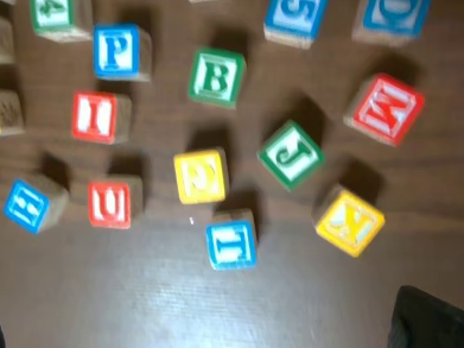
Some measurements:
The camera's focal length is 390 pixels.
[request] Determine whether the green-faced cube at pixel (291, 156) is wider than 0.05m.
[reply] no
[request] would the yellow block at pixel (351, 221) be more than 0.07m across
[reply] no
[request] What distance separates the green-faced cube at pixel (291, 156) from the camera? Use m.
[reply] 0.235
